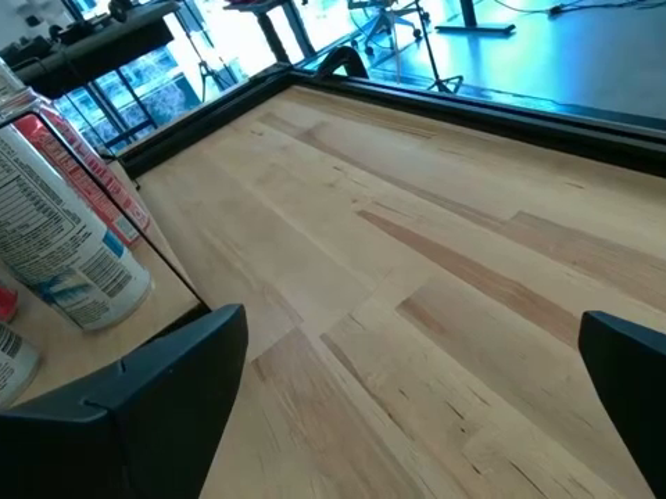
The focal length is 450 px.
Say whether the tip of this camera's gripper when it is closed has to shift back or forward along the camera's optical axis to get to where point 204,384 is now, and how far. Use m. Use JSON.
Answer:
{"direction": "back", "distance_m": 0.020}

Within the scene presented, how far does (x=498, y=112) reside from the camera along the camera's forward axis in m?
0.389

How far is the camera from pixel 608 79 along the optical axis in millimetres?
1998

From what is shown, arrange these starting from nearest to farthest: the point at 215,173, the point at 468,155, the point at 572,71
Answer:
the point at 468,155, the point at 215,173, the point at 572,71

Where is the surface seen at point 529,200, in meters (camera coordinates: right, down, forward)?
(0.140, -0.035, 0.310)

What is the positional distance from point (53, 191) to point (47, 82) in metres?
0.845

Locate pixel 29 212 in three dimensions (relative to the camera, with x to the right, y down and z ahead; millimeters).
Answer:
(-165, -20, 265)

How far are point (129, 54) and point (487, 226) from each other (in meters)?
0.991

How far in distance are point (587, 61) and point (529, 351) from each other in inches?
99.44

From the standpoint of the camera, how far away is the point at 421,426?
220mm

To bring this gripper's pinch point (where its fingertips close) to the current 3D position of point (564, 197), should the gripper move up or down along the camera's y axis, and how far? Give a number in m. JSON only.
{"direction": "up", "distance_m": 0.055}

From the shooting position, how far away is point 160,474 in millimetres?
74

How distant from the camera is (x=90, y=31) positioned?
1007 mm

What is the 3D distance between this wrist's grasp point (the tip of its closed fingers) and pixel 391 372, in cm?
15.3

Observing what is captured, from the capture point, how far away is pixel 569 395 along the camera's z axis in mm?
200

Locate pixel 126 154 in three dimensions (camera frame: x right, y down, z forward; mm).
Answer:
(-304, -141, 709)

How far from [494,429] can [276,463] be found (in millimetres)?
114

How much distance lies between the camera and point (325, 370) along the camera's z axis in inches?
10.74

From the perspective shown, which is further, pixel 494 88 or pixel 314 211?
pixel 494 88

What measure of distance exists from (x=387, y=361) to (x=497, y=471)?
86 millimetres

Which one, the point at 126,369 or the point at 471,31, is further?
the point at 471,31

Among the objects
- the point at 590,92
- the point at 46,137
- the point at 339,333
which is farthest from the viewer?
the point at 590,92

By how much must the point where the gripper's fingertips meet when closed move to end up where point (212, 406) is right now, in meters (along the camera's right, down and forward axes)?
(-0.045, 0.012, -0.017)

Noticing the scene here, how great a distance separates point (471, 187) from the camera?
34.8 centimetres

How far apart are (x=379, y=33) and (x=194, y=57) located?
137.3 cm

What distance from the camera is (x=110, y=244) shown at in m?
0.304

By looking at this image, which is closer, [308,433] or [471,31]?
[308,433]
